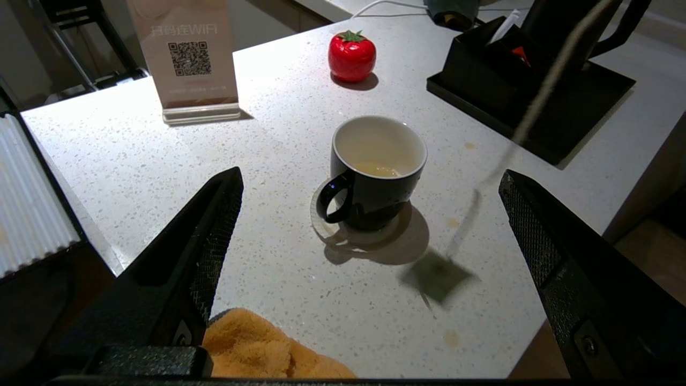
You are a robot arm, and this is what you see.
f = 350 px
Question: the QR-code sign near <189, 52> how wide
Give it in centimetres. No need to be exact. Leave out the unit.
Answer: 4

Question: How far is the QR-code sign near <189, 52> from me, looking through this camera (centimetres)? No need to be exact. Leave out the unit.
Answer: 43

